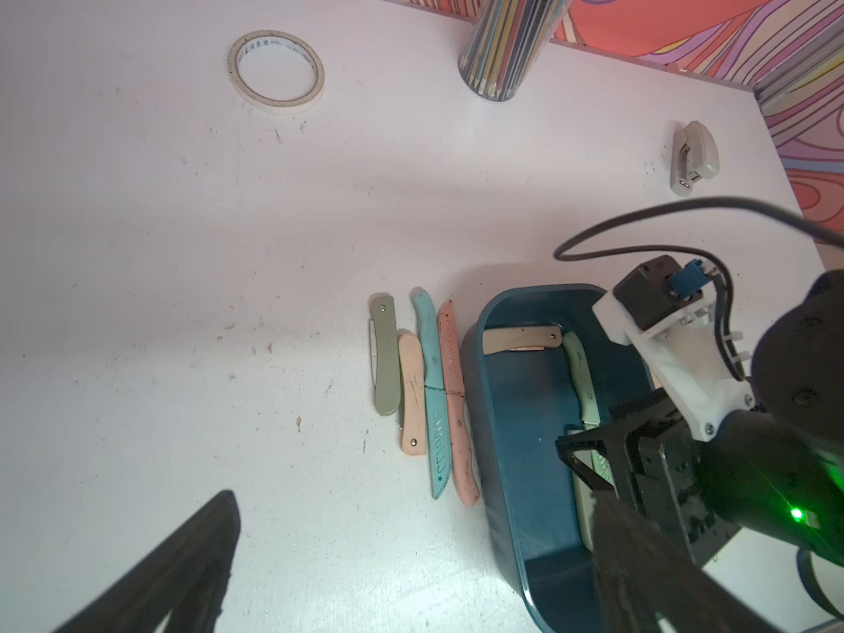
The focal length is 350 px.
How far away along the pointing direction is the tape roll at [255, 40] from the gripper fingertips, in cm? A rough figure will do.
around 38 cm
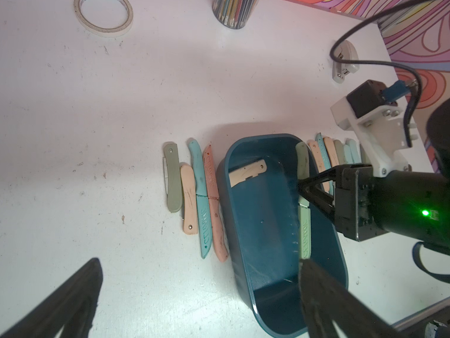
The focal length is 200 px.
How far away along the pointing direction is the tape roll at [107, 33] from the gripper fingertips, in cm? A rough figure will do.
around 32 cm
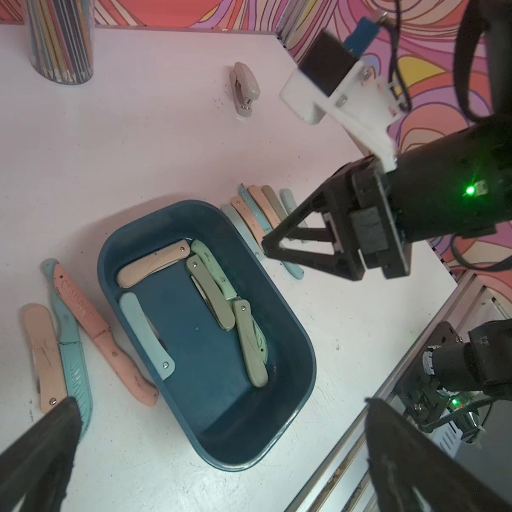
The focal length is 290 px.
How far away along the pointing direction is the dark teal rounded storage box at [236, 418] from the gripper fingertips, in cm? A rough figure will do.
around 14 cm
